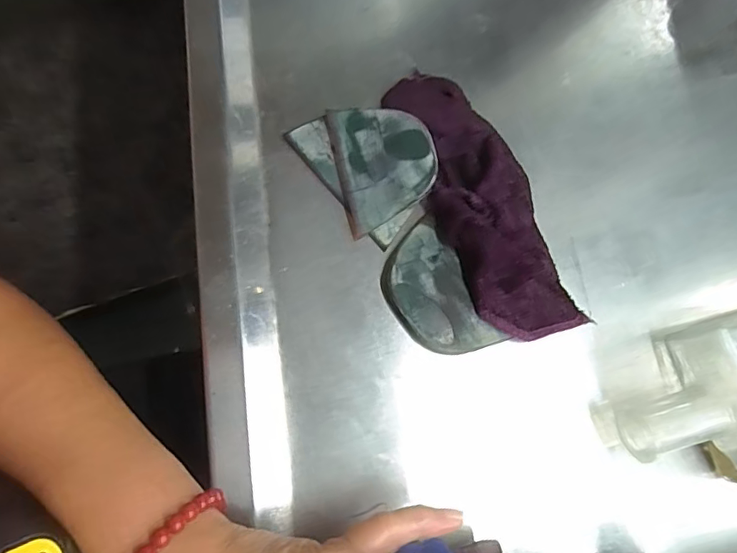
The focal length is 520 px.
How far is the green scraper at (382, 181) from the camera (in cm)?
32.7
